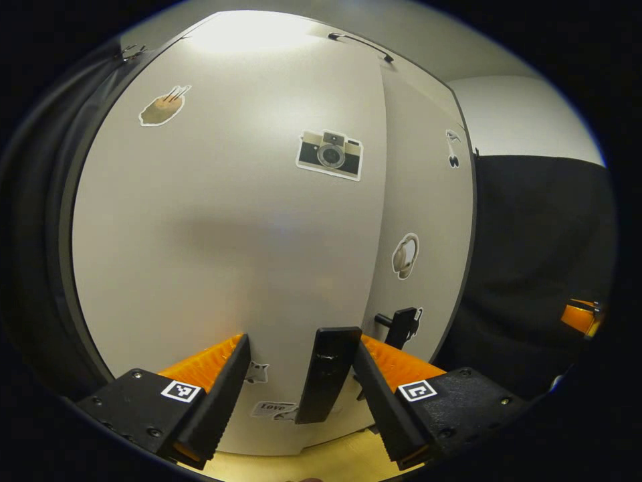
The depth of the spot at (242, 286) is 121 mm.
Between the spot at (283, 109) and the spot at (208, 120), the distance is 50 mm.
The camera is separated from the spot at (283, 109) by 118 mm.
